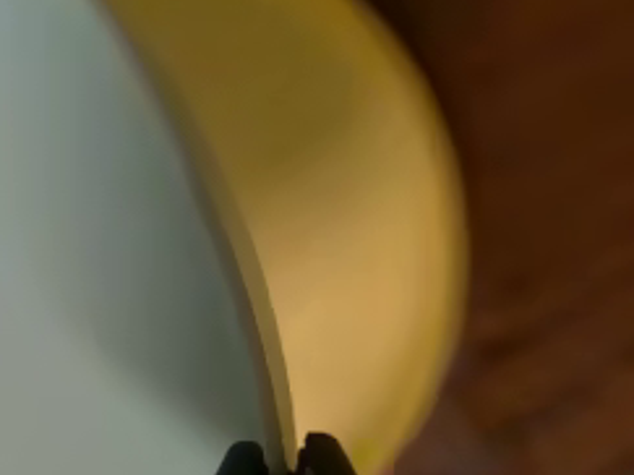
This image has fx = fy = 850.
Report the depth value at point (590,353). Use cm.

23.4 cm

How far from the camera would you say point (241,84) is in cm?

22.8 cm

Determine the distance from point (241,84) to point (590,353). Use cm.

11.9 cm

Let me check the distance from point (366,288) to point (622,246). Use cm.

6.9 cm

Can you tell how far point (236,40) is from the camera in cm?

22.6 cm

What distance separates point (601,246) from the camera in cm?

23.1 cm

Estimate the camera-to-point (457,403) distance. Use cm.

24.1 cm

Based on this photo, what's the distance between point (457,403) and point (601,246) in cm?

5.8 cm

